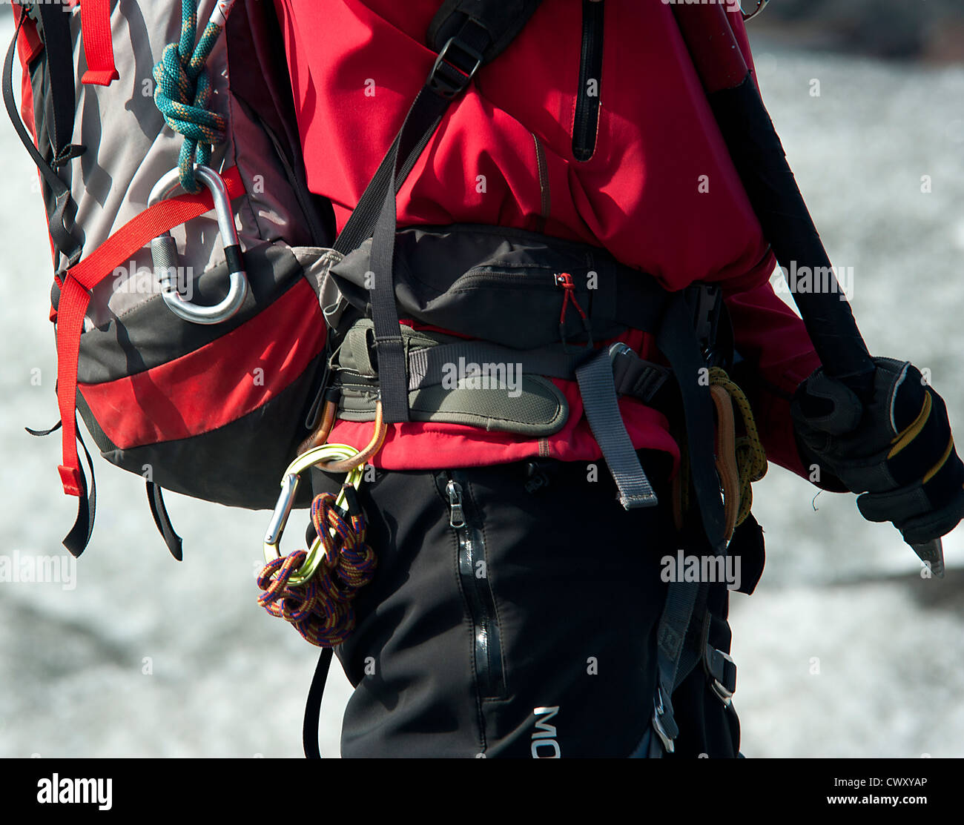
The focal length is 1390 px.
**depth of the ice axe shaft near 780,207**
Roughly 1041 mm.

**Find the depth of the harness gear loop near 729,455.**
The harness gear loop near 729,455 sits about 1101 mm away.

**How distant is the ice axe shaft near 780,207 from pixel 361,379?**
Around 338 mm.

